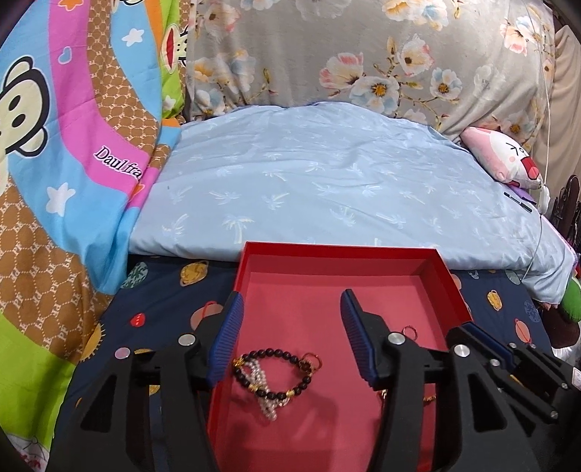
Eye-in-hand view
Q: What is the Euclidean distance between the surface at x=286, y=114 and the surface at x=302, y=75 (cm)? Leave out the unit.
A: 19.4
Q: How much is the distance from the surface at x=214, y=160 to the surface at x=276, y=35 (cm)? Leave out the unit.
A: 64.7
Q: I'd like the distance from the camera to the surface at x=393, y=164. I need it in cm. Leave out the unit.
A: 53.0
